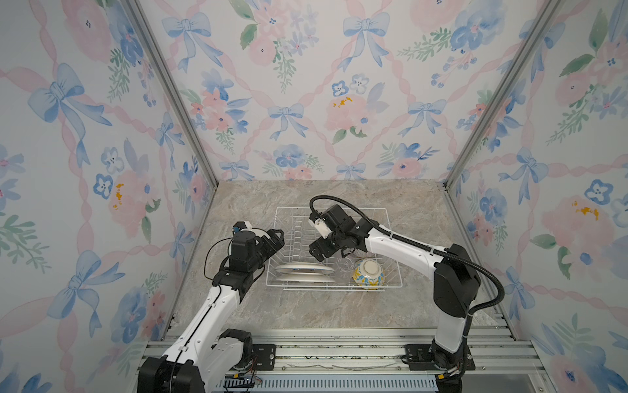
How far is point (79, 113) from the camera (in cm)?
53.4
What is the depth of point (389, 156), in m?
1.138
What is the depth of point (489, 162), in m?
0.972
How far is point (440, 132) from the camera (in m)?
1.032
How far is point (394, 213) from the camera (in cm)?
111.0
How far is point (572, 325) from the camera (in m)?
0.653
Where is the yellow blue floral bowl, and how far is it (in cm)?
(368, 274), 85.1 cm
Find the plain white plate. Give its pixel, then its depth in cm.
(305, 276), 93.0 cm
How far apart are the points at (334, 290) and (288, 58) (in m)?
0.824
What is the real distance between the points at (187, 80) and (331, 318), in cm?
97.7
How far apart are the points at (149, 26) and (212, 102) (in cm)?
26.4
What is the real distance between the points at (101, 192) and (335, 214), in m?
0.580
